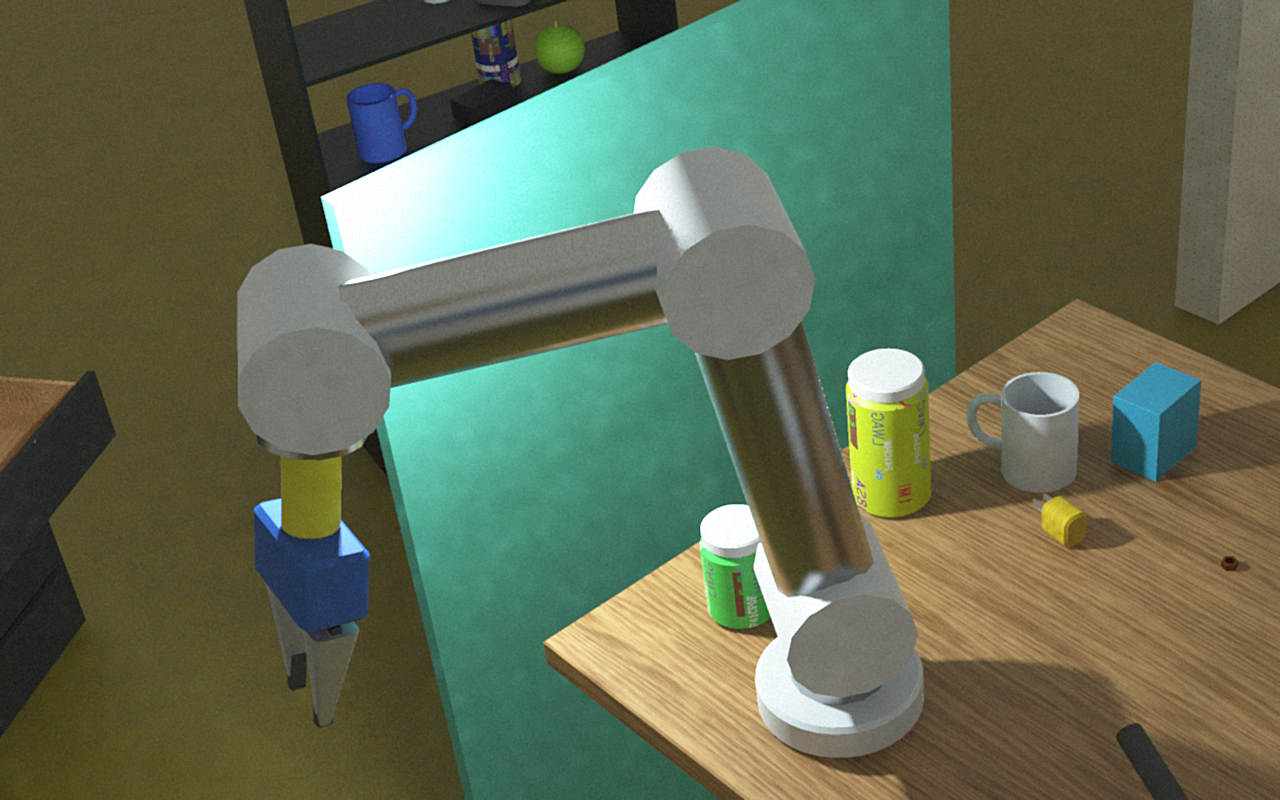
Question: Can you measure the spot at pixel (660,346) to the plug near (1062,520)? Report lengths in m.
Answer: 0.46 m

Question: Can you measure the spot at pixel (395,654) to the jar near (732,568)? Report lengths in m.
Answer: 1.20 m

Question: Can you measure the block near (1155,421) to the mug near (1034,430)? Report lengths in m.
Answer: 0.11 m

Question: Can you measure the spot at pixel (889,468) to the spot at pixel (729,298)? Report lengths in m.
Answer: 0.51 m

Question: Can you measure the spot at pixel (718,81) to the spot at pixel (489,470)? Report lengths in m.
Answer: 0.44 m

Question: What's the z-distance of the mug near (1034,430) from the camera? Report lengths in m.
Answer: 1.77 m

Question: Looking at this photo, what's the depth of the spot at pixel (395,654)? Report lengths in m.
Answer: 2.76 m

